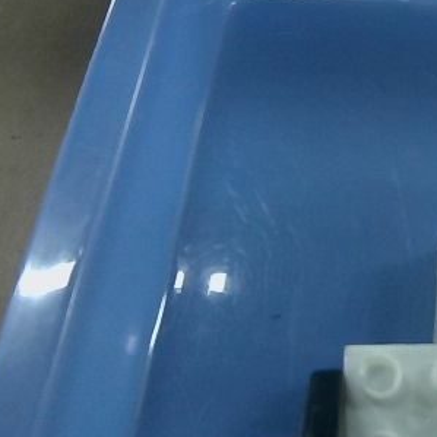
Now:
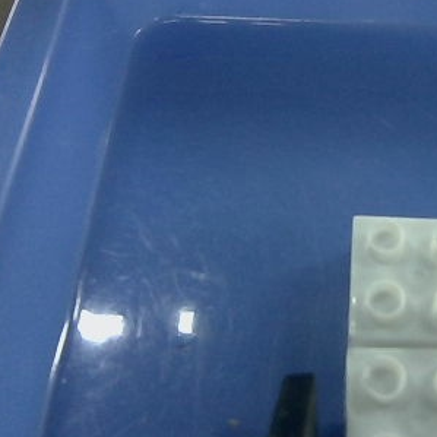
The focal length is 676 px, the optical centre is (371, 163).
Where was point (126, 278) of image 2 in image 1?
[222, 246]
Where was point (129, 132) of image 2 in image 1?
[223, 104]
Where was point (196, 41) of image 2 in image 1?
[287, 17]
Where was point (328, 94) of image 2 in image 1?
[417, 76]
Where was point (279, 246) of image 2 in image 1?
[370, 224]
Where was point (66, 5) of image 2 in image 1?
out of view
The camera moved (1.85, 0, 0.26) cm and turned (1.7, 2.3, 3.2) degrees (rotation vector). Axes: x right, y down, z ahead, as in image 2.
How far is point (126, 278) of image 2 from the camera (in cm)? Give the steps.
Match in image 1: (222, 246)
Lens distortion: small
With the camera's turn undone = (222, 246) rotated by (-1.7, -2.3, -3.2) degrees = (198, 276)
Parallax in x = 198 - 126 = 72 px
Pixels from centre = 198 - 371 = -173 px
Depth = (focal length * move right - pixels from centre * move ahead) / parallax = (676 * 1.85 - (-173) * 0.26) / 72 = (1250.6 - (-44.98)) / 72 = 1295.58 / 72 = 18.0 cm
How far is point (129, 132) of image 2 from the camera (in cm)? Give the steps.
Match in image 1: (223, 104)
Lens distortion: small
With the camera's turn undone = (223, 104) rotated by (-1.7, -2.3, -3.2) degrees = (192, 133)
Parallax in x = 192 - 129 = 63 px
Pixels from centre = 192 - 371 = -179 px
Depth = (focal length * move right - pixels from centre * move ahead) / parallax = (676 * 1.85 - (-179) * 0.26) / 63 = (1250.6 - (-46.54)) / 63 = 1297.14 / 63 = 20.6 cm
